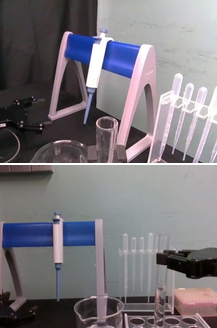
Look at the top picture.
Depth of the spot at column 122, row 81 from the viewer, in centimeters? 97.6 cm
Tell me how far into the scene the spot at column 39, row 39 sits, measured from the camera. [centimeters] 84.5 cm
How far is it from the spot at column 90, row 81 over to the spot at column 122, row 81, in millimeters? 538 mm
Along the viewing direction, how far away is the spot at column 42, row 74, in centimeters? 91.6 cm
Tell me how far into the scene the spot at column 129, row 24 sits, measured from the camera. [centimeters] 87.5 cm
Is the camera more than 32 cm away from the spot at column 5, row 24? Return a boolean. True
